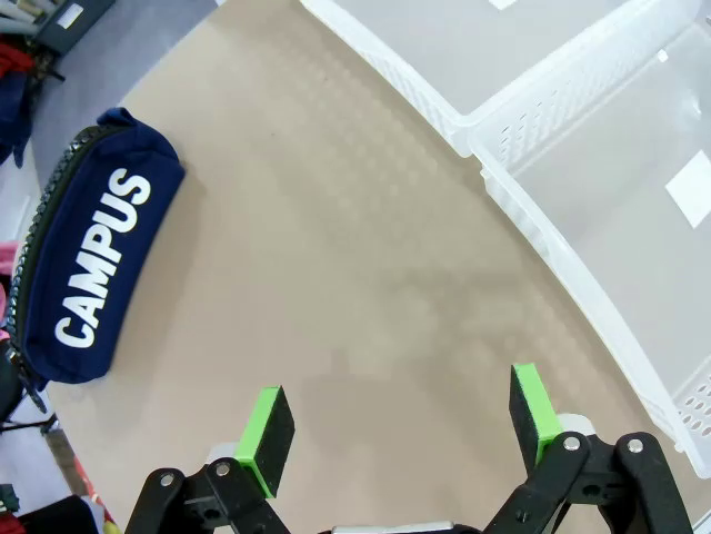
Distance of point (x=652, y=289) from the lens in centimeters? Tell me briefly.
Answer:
It's 20.6 centimeters away.
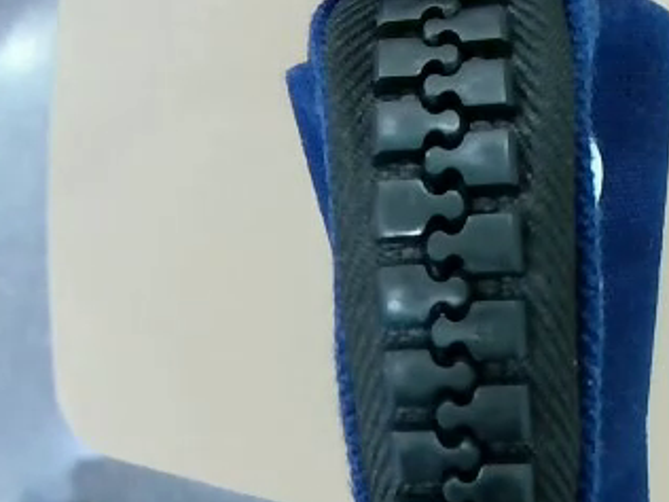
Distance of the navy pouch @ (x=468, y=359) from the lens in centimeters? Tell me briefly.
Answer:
It's 6.5 centimeters away.
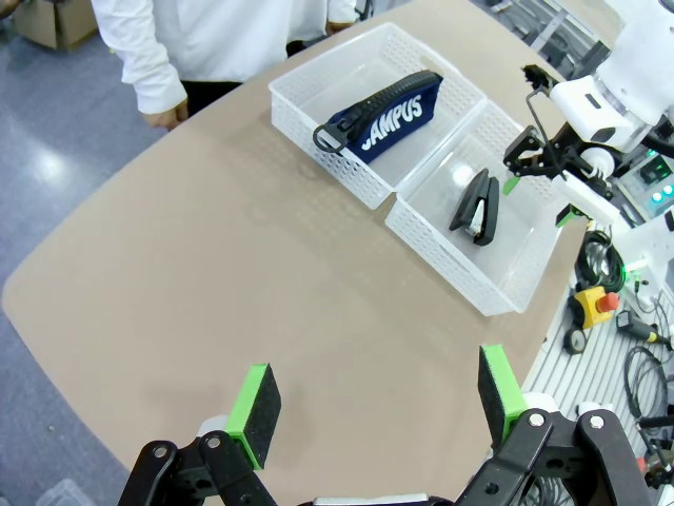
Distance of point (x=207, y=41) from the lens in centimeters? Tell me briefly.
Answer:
It's 55.8 centimeters away.
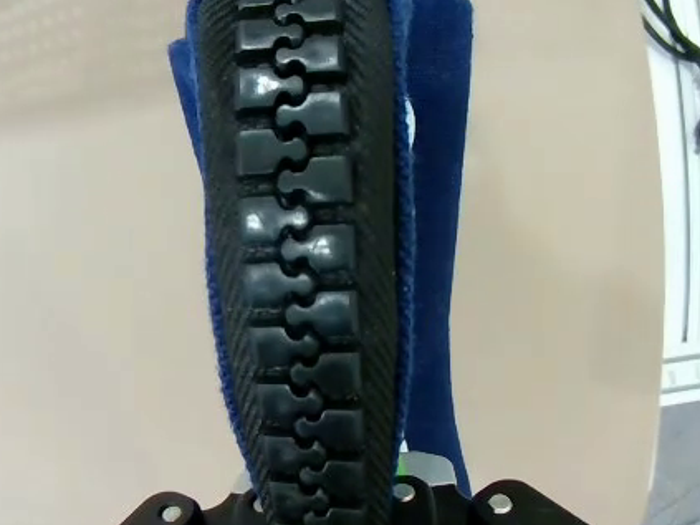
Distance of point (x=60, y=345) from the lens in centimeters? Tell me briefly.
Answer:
It's 38.2 centimeters away.
